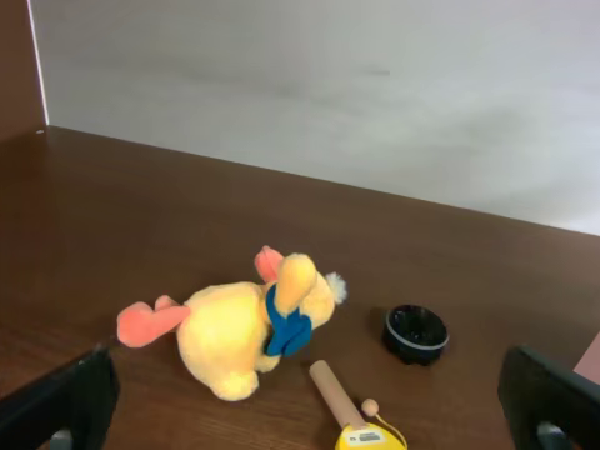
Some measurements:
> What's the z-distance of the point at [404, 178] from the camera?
Roughly 0.603 metres from the viewpoint.
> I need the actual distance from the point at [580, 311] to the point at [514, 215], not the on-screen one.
Roughly 0.208 metres.
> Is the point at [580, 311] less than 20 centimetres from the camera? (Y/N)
N
